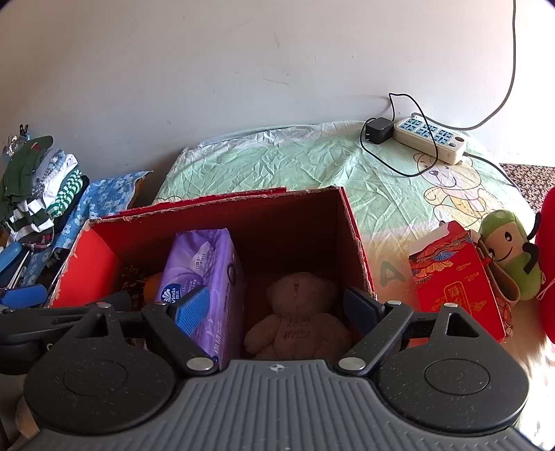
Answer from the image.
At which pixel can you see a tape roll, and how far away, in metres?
no tape roll in this image
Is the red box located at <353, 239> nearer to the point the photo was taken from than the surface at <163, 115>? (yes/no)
yes
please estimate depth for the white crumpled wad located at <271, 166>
white crumpled wad not found
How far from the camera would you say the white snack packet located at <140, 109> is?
white snack packet not found
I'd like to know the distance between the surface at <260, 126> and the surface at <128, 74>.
0.364 m
